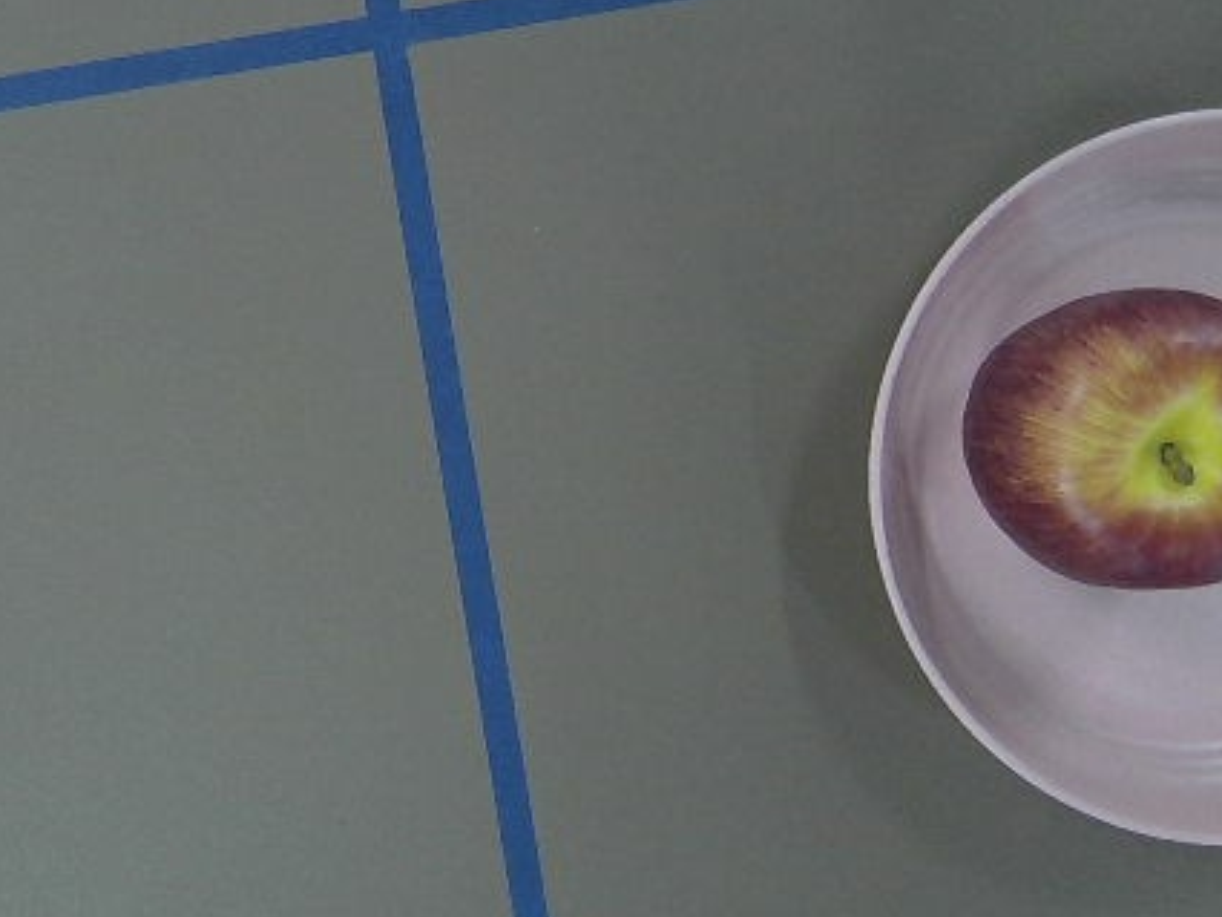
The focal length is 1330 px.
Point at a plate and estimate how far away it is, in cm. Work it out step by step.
Position in the image: (1194, 717)
Edge pixels: (1117, 130), (1117, 823)
Size in the image = 823 − 130 = 693 px
True size ≈ 19.0 cm
Depth = focal length × true size / size in the image = 1330 × 19.0 / 693 = 36.5 cm
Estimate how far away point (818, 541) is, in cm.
39.2
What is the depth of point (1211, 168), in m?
0.37
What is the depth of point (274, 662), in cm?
39.6
